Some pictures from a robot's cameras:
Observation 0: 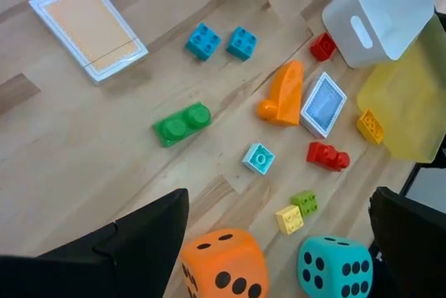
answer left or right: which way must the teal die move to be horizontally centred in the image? left
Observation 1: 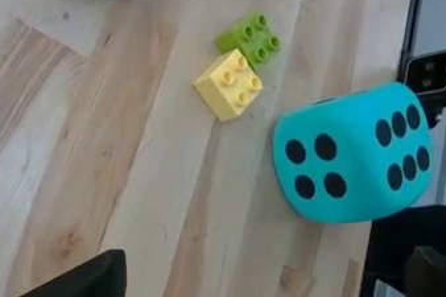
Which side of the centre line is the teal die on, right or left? right
